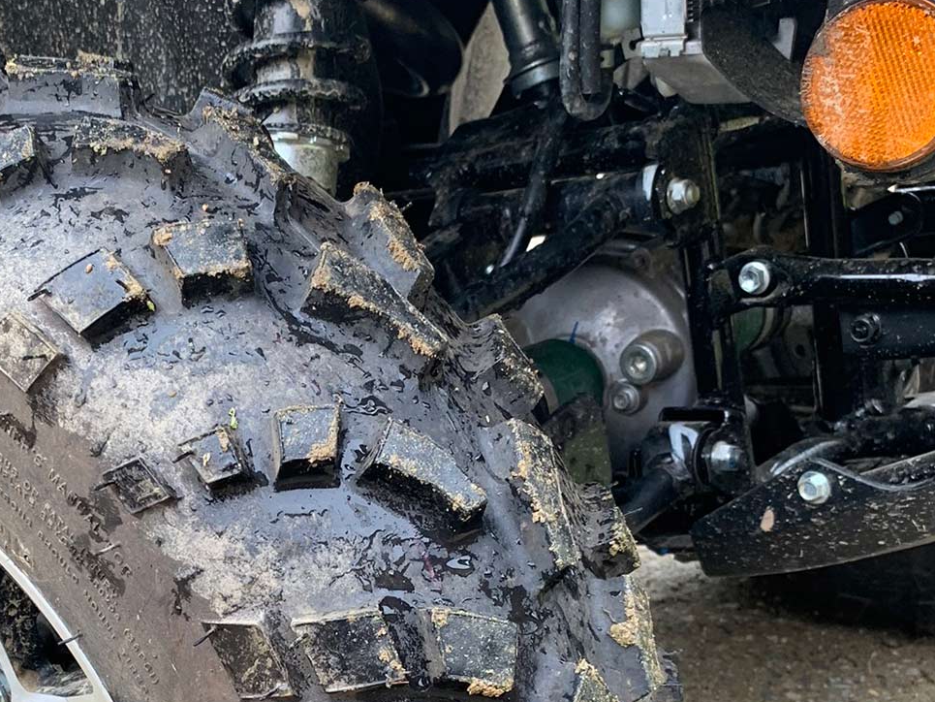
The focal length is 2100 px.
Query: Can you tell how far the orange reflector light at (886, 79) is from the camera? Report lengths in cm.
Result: About 84 cm
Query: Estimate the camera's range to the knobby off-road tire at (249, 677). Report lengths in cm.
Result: About 76 cm
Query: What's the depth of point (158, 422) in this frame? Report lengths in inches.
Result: About 31 in
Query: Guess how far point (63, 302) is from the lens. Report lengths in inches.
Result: About 31 in
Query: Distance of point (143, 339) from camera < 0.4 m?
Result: No
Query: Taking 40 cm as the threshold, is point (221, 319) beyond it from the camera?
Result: Yes
